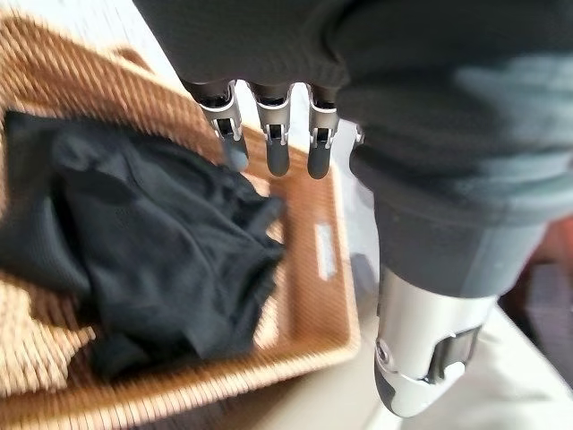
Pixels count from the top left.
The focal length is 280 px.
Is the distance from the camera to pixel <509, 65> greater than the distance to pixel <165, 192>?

no

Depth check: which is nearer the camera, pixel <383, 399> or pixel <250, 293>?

pixel <383, 399>

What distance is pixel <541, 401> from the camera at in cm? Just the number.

38.8

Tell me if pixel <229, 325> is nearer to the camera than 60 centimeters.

yes

